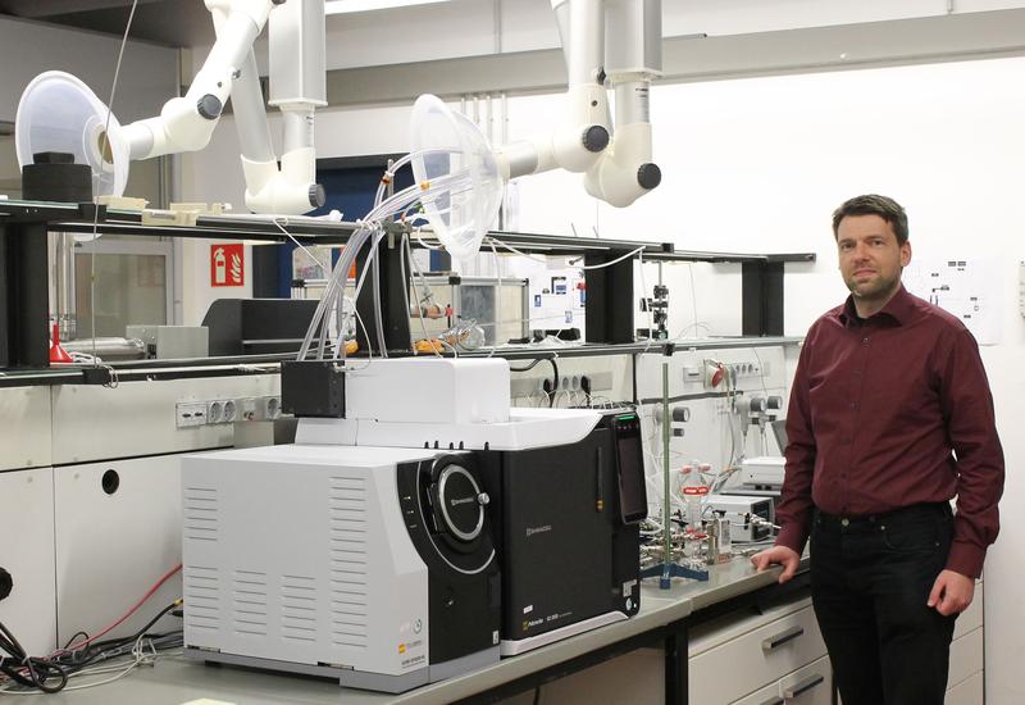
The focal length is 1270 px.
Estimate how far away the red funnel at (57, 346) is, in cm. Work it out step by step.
Edge pixels: (57, 322), (57, 363)
Real size: about 7.8 cm
Apparent size = 363 - 322 = 41 px
Distance = focal length * real size / apparent size = 1270 * 7.8 / 41 = 241.6 cm
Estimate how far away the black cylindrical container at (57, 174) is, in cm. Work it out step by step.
Edge pixels: (21, 177), (92, 177)
Real size: about 12.4 cm
Apparent size = 92 - 21 = 71 px
Distance = focal length * real size / apparent size = 1270 * 12.4 / 71 = 221.8 cm
